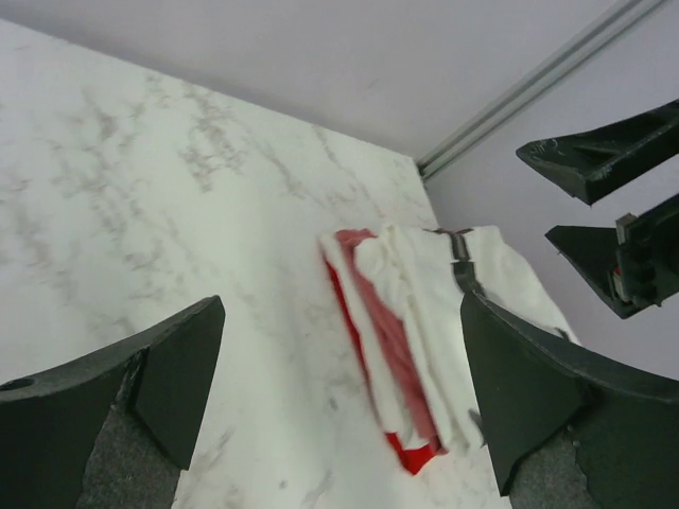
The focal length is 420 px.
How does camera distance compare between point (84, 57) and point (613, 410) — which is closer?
point (613, 410)

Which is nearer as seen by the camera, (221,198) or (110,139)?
(110,139)

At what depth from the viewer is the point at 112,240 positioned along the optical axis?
0.31m

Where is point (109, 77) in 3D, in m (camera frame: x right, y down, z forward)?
(-0.213, -0.161, 0.371)

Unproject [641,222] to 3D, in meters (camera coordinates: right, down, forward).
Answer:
(0.155, -0.018, 0.215)

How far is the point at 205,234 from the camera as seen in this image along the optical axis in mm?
361

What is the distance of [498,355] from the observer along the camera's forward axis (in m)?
0.12

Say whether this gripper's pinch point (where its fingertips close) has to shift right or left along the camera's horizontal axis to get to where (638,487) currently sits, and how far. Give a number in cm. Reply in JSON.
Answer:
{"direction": "right", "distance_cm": 4.7}

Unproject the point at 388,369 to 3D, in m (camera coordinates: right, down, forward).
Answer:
(0.039, 0.101, 0.371)

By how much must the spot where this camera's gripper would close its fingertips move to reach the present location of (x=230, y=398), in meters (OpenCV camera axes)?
(-0.084, 0.088, 0.160)

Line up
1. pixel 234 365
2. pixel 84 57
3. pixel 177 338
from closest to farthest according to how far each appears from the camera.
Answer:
pixel 177 338
pixel 234 365
pixel 84 57

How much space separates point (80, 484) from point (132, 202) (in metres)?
0.30

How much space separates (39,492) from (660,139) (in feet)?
0.88

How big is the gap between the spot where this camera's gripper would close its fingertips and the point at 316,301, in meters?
0.26

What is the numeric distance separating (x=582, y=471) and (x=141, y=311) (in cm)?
29.3

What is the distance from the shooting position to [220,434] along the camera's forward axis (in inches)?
11.54

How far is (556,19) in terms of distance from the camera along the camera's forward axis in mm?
497

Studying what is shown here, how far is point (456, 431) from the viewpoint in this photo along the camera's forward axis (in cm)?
32.6

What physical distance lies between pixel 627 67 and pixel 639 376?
0.58 metres

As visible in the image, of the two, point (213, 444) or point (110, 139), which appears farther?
point (110, 139)

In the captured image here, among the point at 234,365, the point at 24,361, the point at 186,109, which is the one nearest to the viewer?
the point at 24,361

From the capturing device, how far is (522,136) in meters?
0.61

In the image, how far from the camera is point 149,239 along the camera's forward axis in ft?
1.07

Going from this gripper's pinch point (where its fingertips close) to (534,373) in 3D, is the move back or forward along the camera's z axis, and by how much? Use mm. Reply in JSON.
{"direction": "back", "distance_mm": 57}

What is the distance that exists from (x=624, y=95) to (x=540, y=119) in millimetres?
104

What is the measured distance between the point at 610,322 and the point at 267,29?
52.2cm

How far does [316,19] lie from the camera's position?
0.41 meters
